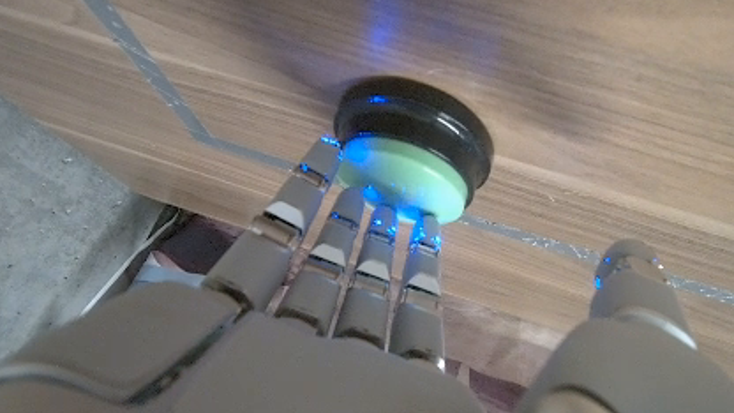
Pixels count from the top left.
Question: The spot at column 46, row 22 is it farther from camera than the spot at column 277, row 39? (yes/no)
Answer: yes

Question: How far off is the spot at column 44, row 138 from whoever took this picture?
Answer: 460 mm

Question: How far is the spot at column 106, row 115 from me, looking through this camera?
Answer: 346 mm

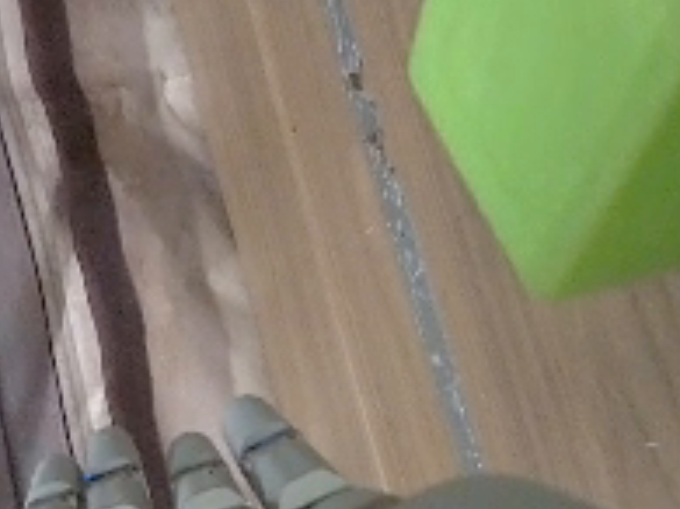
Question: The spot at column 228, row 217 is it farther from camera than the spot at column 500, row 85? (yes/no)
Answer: yes

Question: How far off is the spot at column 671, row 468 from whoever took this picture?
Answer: 224 mm

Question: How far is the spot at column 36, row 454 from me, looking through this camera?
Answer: 519 mm

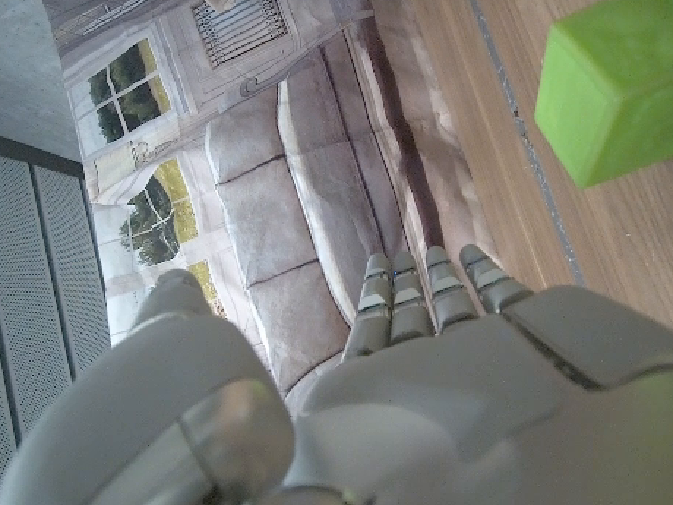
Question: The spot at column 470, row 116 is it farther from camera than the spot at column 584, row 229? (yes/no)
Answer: yes

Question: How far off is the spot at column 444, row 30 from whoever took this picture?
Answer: 485 mm

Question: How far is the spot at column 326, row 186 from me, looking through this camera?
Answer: 607 mm

